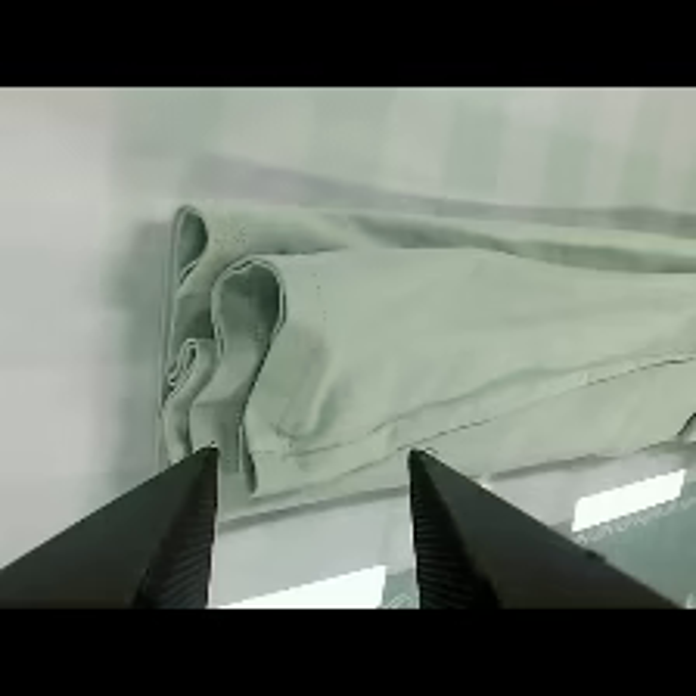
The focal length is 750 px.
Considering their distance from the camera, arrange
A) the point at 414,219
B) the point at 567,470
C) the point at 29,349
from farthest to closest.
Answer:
the point at 567,470, the point at 414,219, the point at 29,349

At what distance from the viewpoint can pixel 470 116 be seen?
1.118 ft

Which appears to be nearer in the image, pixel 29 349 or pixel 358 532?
pixel 29 349

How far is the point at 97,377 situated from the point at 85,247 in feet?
0.147

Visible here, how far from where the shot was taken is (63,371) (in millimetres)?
248

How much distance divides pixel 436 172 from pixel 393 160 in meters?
0.027

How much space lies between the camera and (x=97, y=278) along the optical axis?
0.248 meters

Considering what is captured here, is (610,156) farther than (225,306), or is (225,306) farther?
(610,156)

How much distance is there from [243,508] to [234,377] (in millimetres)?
59

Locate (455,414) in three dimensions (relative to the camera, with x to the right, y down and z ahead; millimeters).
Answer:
(64, 27, 364)

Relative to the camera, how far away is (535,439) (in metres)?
0.420

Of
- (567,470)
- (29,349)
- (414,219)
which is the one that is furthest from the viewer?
(567,470)

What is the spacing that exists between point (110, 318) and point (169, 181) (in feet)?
0.167

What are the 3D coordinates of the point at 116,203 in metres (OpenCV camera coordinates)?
(-0.068, -0.052, 0.246)

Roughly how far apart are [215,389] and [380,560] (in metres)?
0.149

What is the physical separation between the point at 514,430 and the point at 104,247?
0.817 feet

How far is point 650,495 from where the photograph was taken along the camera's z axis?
552 millimetres

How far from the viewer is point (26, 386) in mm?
241

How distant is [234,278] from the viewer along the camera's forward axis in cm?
27.1

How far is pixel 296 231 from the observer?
0.966ft

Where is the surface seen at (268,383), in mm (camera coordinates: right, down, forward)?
(-21, 9, 285)

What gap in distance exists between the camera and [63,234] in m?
0.237

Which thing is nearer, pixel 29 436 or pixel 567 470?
pixel 29 436
